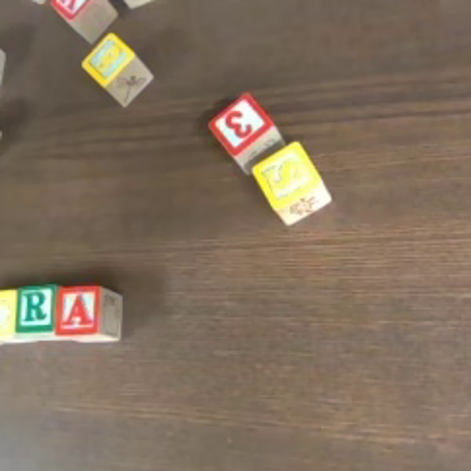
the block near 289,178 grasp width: 30 mm.
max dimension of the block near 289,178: 41 mm.
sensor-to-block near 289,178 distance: 351 mm.
